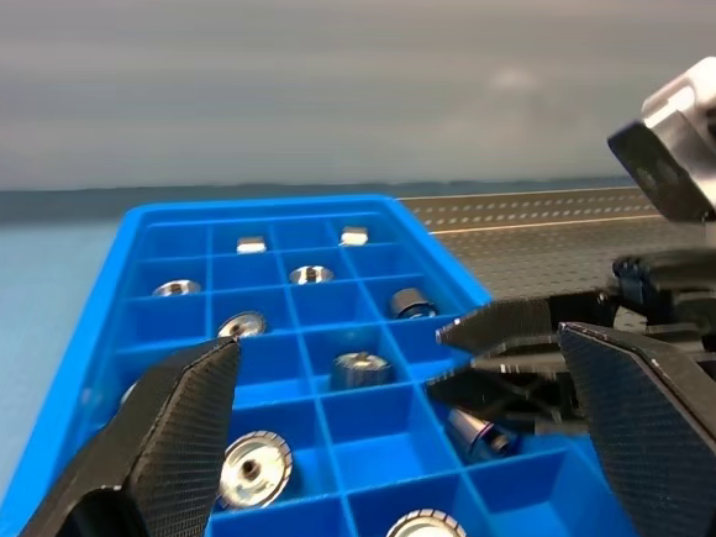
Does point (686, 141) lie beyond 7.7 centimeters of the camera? yep
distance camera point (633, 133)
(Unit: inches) 6.2 inches
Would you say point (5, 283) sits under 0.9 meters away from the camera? yep
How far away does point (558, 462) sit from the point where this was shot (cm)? 22.5 centimeters
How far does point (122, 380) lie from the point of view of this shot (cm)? 27.7 centimeters
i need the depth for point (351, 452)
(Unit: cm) 26.7 centimeters
